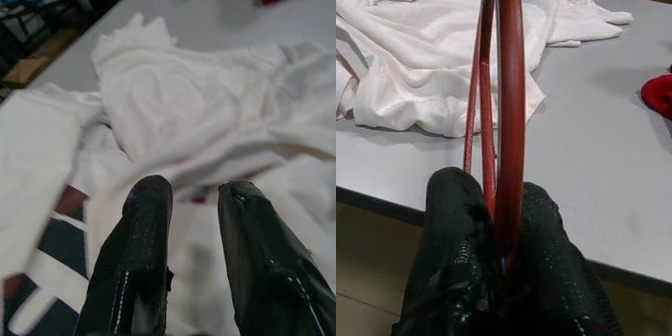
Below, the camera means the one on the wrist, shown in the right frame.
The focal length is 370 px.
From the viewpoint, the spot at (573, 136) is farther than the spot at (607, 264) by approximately 10.1 centimetres.
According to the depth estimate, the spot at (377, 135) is 28.5 centimetres from the camera.
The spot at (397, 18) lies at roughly 38.3 centimetres from the camera.
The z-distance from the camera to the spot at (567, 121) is 35.6 centimetres.
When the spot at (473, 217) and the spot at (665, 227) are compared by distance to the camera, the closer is the spot at (473, 217).
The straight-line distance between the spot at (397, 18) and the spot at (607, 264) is 32.0 centimetres.
